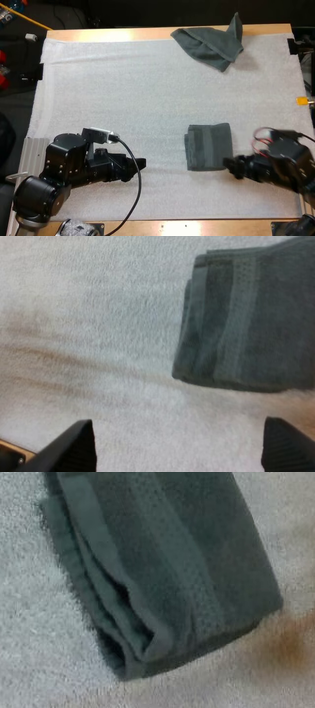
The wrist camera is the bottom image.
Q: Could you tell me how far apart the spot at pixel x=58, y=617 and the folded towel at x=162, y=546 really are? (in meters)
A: about 0.072m
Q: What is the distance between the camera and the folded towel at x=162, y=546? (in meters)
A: about 0.361m
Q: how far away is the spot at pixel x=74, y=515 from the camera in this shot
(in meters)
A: about 0.339m
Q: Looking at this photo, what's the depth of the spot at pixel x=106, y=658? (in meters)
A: about 0.338m
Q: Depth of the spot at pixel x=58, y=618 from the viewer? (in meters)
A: about 0.329m
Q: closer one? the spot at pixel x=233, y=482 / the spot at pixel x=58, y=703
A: the spot at pixel x=58, y=703
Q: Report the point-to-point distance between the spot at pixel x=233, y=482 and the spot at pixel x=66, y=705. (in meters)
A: about 0.178m
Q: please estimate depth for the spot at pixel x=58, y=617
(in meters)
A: about 0.329m
